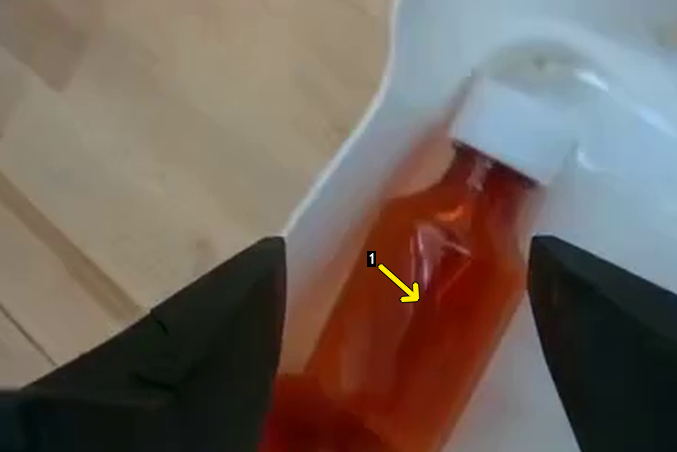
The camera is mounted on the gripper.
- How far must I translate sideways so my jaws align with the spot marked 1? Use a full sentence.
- The horizontal offset in the image from the tool tip to the spot marked 1 is 0.006 meters to the right.
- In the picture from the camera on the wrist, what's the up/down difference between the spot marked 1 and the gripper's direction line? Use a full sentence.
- The vertical component of the spot marked 1's offset from the gripper axis, in the wrist image, is 0.034 meters down.
